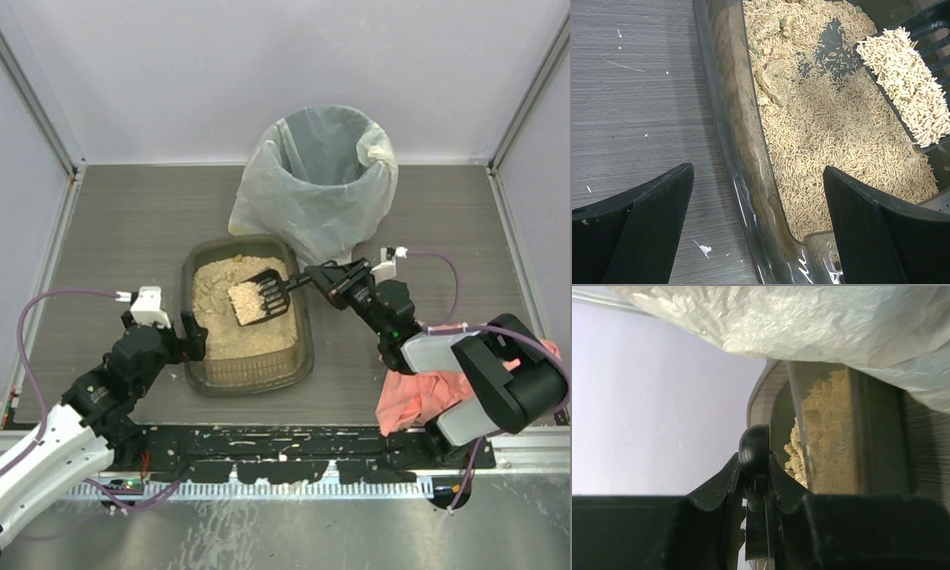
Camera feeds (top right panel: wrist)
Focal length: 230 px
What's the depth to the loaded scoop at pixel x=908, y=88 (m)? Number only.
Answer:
0.167
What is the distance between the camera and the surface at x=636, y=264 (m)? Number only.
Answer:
0.081
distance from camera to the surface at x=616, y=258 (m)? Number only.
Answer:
0.070
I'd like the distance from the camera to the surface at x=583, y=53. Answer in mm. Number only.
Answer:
234
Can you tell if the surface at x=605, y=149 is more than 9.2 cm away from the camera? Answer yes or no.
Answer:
yes
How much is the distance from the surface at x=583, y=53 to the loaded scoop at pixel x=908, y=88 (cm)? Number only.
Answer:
30.3
